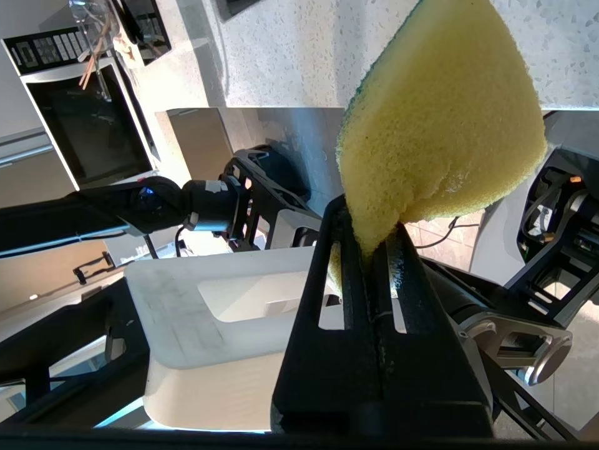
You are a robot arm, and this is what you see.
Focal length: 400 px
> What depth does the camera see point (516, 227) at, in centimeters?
100.2 centimeters
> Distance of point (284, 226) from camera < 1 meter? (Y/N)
Y
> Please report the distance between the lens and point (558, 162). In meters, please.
0.842 meters
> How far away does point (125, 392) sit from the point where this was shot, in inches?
11.2 inches
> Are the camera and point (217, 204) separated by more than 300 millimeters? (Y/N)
Y
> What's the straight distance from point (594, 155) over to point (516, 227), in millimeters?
281 millimeters
